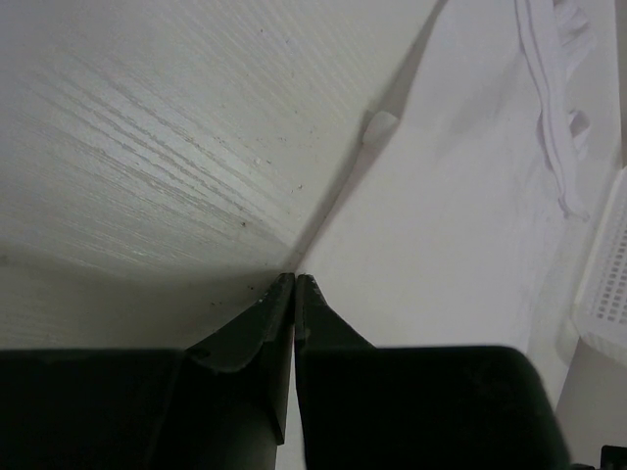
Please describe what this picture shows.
A dark two-fingered gripper is positioned over the edge of a pale cloth lying on a light wood-grained surface, with part of a white perforated object visible at the right.
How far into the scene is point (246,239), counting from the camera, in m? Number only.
0.136
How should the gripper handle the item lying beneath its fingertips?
It should pinch the item gently by its edge and lift it slowly so that it does not slip or bunch up.
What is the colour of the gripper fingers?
The gripper fingers are black.
